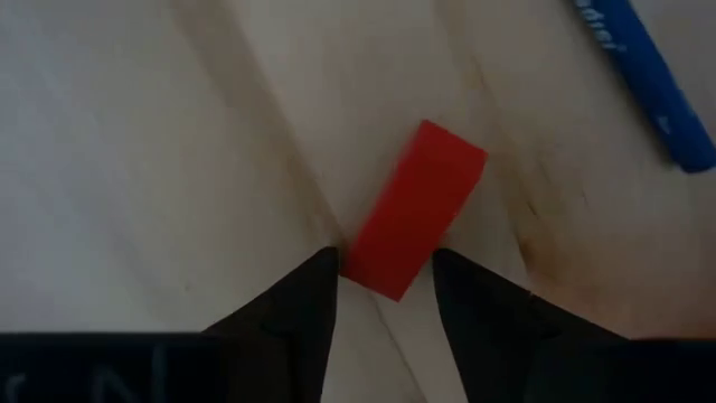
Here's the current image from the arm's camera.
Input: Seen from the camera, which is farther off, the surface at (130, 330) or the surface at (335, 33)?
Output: the surface at (130, 330)
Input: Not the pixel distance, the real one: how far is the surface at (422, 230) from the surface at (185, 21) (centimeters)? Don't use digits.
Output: eight centimetres
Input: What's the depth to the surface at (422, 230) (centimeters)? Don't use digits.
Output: ten centimetres
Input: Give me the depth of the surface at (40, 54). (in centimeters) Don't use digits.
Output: nine centimetres
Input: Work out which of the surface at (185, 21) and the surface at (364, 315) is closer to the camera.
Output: the surface at (185, 21)
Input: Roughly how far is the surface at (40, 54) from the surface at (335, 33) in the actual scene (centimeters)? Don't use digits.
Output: eight centimetres
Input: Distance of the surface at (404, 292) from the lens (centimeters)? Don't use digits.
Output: ten centimetres
